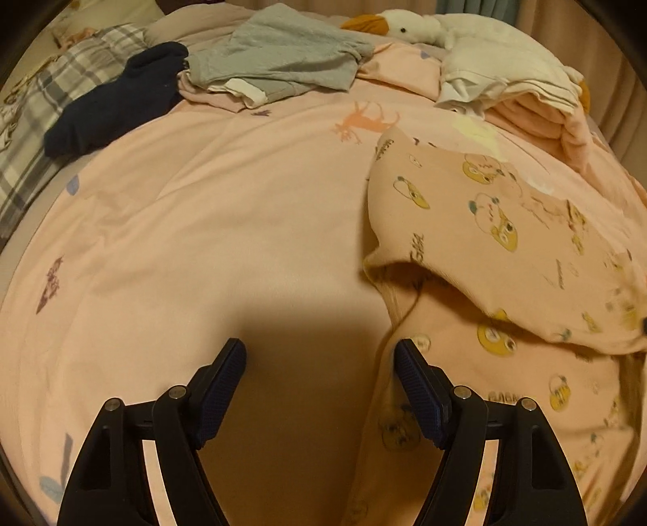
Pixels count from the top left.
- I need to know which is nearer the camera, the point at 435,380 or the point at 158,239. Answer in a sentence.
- Between the point at 435,380 and the point at 158,239, the one closer to the camera is the point at 435,380.
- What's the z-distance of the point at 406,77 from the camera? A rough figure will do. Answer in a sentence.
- The point at 406,77 has a depth from the camera of 283 millimetres.
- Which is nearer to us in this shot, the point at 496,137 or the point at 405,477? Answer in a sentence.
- Comparing how far the point at 496,137 and the point at 405,477 are from the camera, the nearer is the point at 405,477.
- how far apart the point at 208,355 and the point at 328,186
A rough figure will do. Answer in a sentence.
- The straight-line distance between the point at 208,355 and the point at 328,186 is 130 millimetres.
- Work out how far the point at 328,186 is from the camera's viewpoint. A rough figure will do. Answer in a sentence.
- The distance between the lens and the point at 328,186 is 166 millimetres.
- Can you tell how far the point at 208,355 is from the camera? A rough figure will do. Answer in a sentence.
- As far as I can tell, the point at 208,355 is 110 millimetres from the camera.
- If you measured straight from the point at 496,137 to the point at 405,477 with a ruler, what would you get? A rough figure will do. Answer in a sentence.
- A string stretched from the point at 496,137 to the point at 405,477 would measure 346 millimetres.
